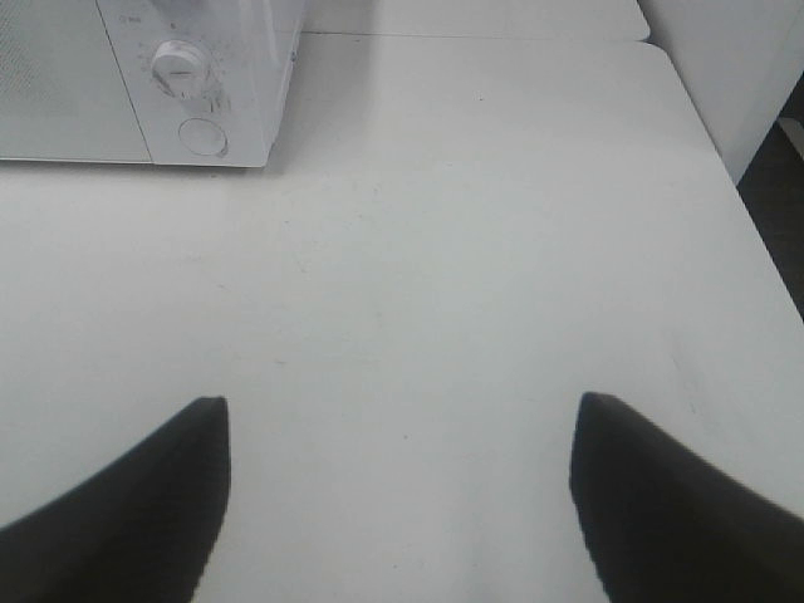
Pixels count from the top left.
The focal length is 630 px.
[INFO] TCP line-up move for the round white dial (cm; use signs: + is right and up): -14.2, 5.5
[INFO] the round white dial z-depth (cm): 42.7
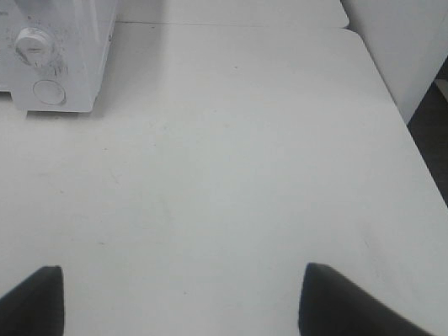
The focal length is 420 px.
[INFO] the button at pixel [49, 92] z-depth (cm): 49.3
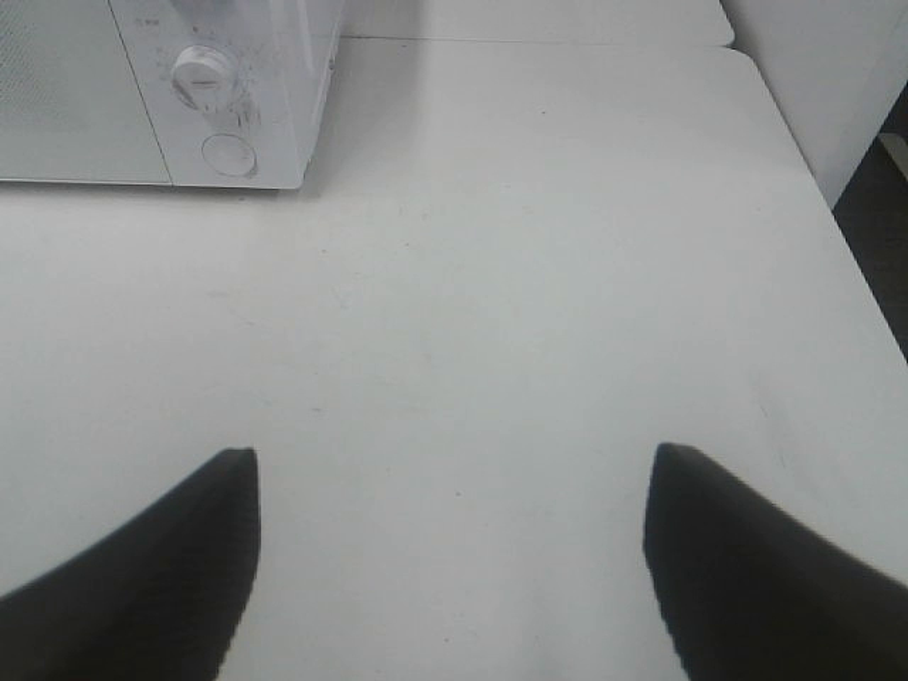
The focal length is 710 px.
[INFO] the button at pixel [229, 155] z-depth (cm): 49.3
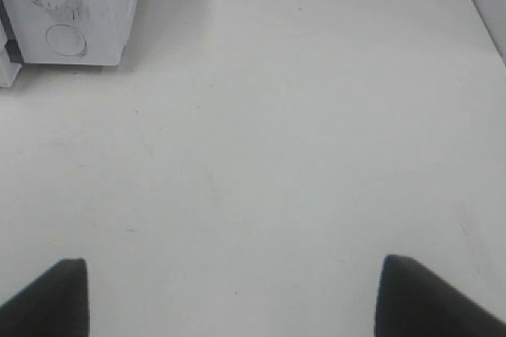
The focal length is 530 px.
[INFO] the button at pixel [66, 40] z-depth (cm): 49.3
